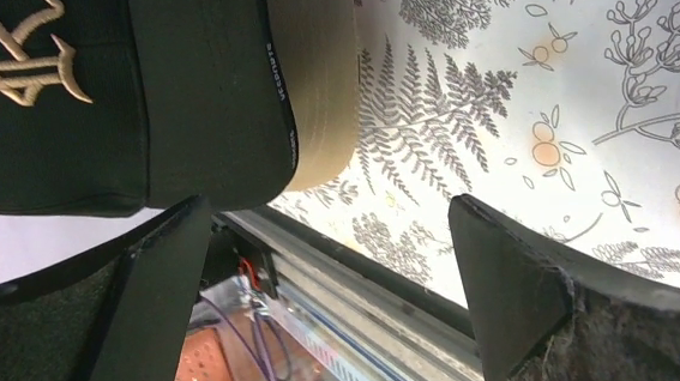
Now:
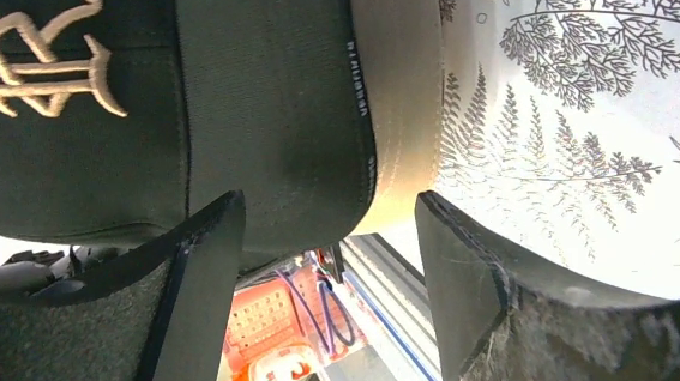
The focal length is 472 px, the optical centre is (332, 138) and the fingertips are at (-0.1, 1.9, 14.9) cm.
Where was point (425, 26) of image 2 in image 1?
[342, 16]
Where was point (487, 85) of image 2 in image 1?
[393, 50]
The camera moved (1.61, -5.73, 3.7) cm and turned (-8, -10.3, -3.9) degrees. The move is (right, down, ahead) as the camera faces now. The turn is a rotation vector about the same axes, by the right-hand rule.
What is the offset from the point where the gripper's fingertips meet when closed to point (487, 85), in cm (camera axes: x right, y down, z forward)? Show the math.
Match in image 1: (393, 50)
Lens distortion: small
Corrected for the turn = (393, 50) rotated by (8, 10.3, 3.9) degrees = (495, -18)
Parallax in y = -18 − 85 = -103 px
Pixels from centre = -18 − 138 = -156 px
Depth = (focal length × move down − pixels from centre × move ahead) ÷ parallax = (472 × (-5.73) − (-156) × 3.7) ÷ (-103) = (-2704.56 − (-577.2)) ÷ (-103) = -2127.36 ÷ (-103) = 20.7 cm
Right of the camera = (x − centre x) × depth ÷ focal length = (487 − 332) × 20.7 ÷ 472 = 6.8 cm
Down from the camera = (y − centre y) × depth ÷ focal length = (85 − 138) × 20.7 ÷ 472 = -2.3 cm
From the fingertips = (right, down, depth) − fingertips = (6.8, -2.3, 20.7) − (-0.1, 1.9, 14.9) = (6.9, -4.2, 5.8) cm
If I closed now, would that point be between the fingertips? no
